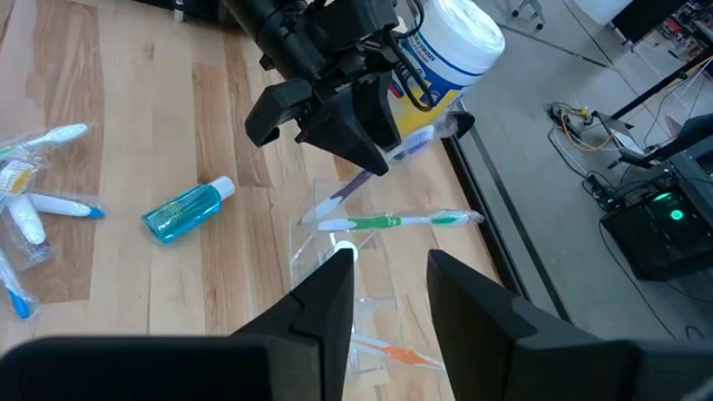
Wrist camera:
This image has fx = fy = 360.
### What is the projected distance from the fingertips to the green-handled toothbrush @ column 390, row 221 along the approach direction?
About 22.2 centimetres.

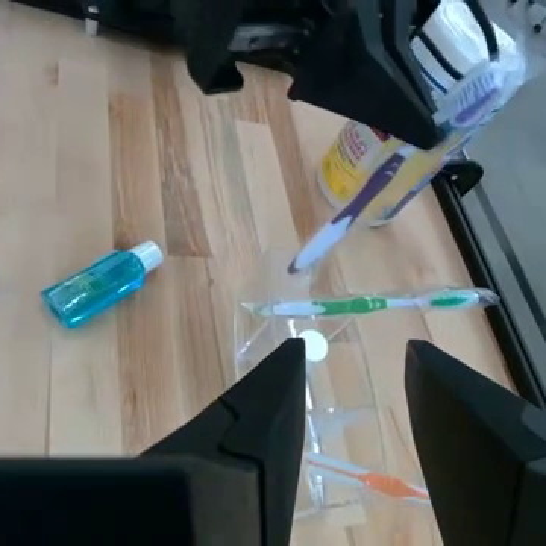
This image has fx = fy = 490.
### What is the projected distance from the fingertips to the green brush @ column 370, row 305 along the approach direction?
About 22.7 centimetres.

